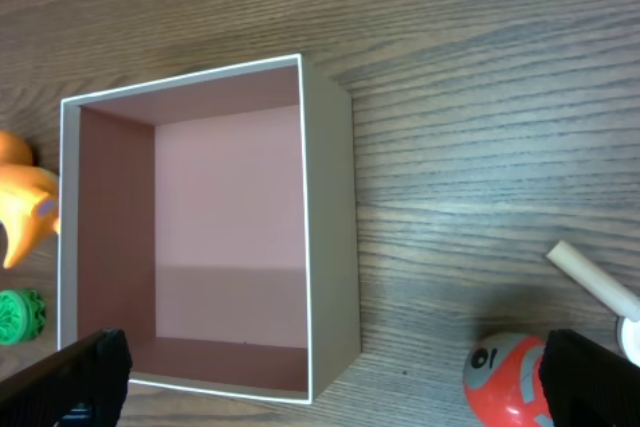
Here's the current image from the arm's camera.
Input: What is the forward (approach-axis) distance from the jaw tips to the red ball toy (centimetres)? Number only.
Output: 9.1
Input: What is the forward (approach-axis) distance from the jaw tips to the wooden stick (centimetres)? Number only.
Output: 13.3
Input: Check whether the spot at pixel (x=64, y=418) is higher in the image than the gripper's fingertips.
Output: no
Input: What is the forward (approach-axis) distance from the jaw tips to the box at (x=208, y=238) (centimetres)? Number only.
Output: 24.4
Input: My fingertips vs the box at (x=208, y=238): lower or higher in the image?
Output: lower
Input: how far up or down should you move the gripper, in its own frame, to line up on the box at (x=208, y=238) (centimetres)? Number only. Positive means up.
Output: -11.4
